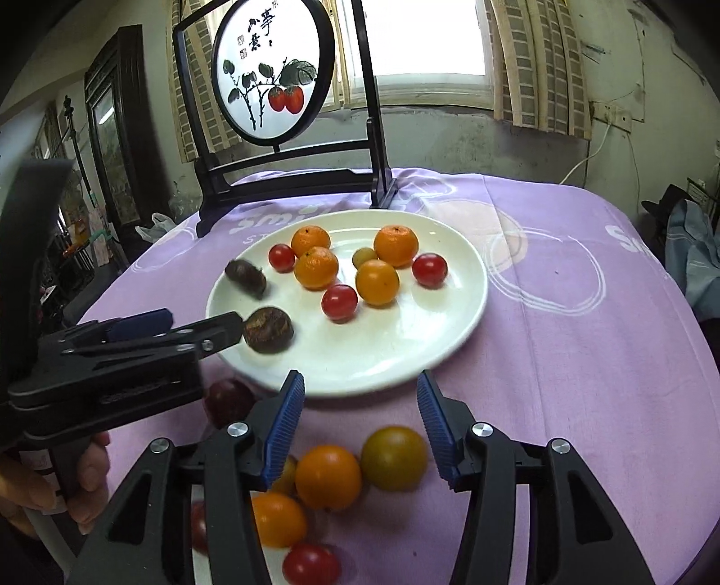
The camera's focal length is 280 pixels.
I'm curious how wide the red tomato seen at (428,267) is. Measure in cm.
3.1cm
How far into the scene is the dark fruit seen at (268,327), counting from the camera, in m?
0.205m
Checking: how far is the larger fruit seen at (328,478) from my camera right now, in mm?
119mm
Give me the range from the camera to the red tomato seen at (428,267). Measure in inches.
9.3in
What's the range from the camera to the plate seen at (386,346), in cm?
20.8cm
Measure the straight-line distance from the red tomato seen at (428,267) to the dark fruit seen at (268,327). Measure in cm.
14.4cm
